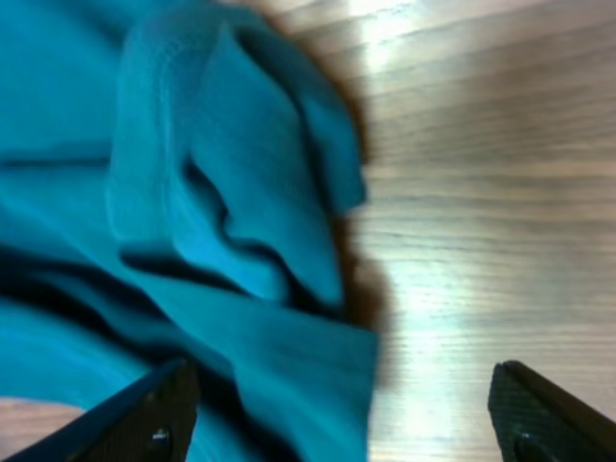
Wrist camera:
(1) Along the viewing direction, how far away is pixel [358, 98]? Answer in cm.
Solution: Around 15.7 cm
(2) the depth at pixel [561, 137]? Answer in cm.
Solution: Around 13.9 cm
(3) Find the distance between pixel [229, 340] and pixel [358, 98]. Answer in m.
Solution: Around 0.109 m
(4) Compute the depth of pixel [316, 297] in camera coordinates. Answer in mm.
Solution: Around 163 mm
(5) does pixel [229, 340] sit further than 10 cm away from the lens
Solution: Yes
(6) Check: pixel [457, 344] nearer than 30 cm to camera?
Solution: Yes
